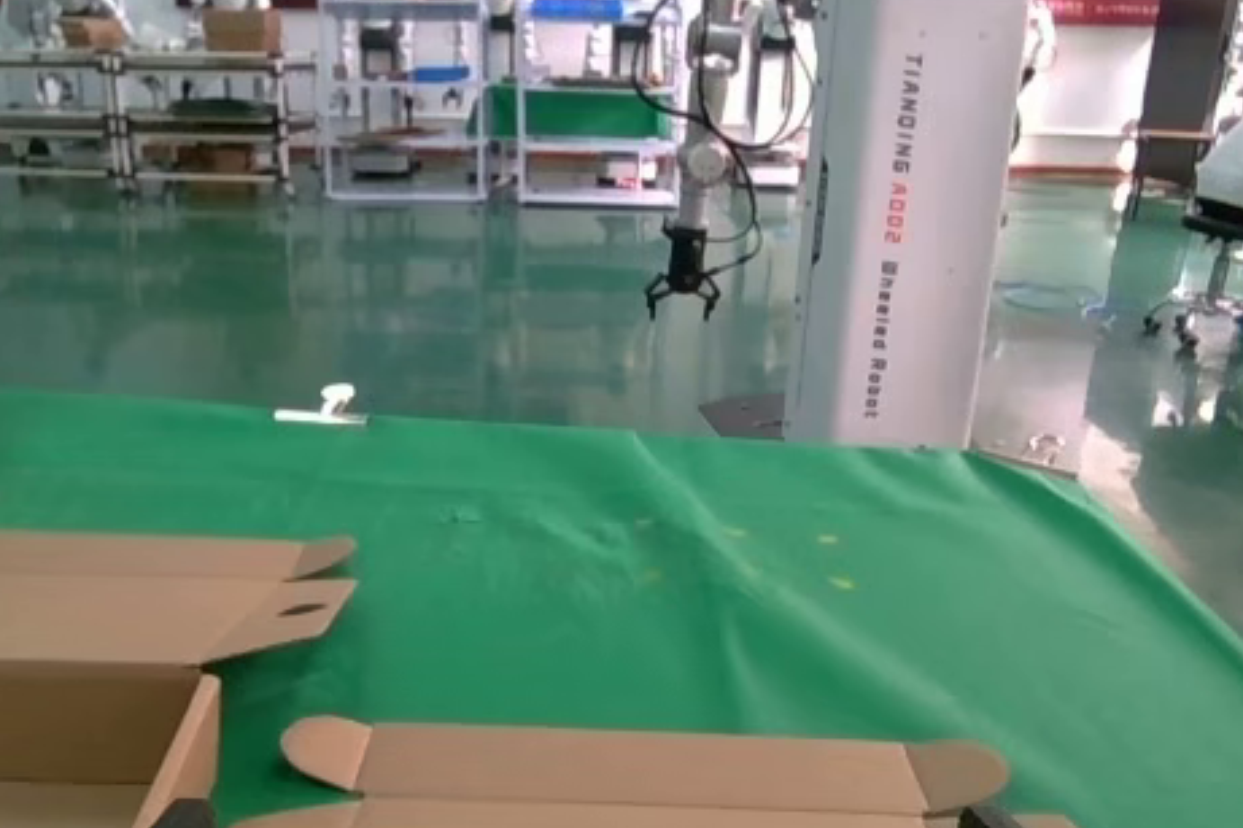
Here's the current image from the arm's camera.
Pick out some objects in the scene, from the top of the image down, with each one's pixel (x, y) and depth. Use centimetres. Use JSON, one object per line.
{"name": "open brown cardboard box", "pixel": [254, 31], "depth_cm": 547.3}
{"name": "open brown cardboard box", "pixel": [76, 31], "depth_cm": 563.4}
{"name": "white metal shelf rack", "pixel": [656, 187], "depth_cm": 556.2}
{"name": "white metal clip", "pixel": [332, 411], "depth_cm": 87.4}

